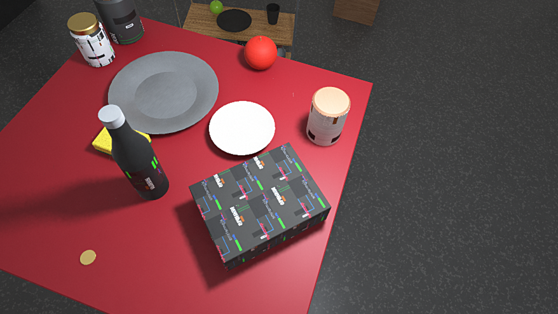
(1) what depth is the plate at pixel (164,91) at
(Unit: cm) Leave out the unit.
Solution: 80.0
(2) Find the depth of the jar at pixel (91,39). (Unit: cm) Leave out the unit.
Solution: 76.2
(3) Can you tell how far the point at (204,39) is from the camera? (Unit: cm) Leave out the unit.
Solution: 89.9
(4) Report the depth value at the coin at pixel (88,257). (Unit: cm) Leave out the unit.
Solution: 61.0
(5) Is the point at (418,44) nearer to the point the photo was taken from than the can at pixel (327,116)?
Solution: No.
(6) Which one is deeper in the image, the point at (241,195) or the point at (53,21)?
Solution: point at (53,21)
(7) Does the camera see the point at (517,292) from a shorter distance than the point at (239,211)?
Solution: No.
